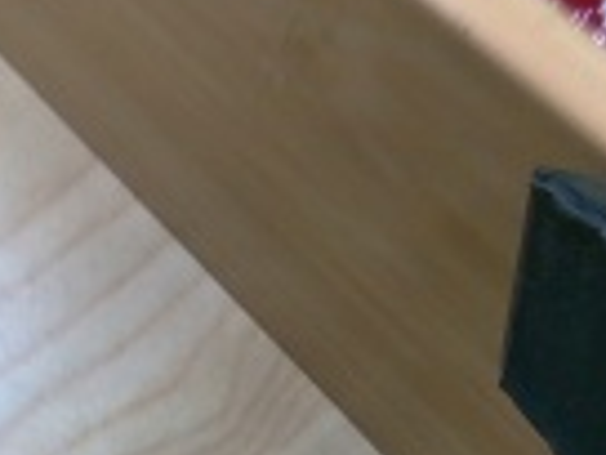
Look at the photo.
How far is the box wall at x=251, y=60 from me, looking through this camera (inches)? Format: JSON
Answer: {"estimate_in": 5.2}
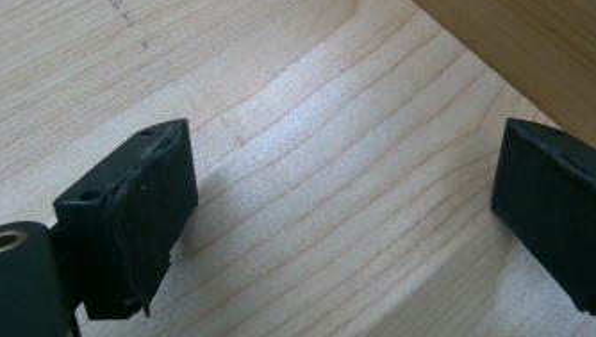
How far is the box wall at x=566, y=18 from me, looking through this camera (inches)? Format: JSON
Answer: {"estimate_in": 3.3}
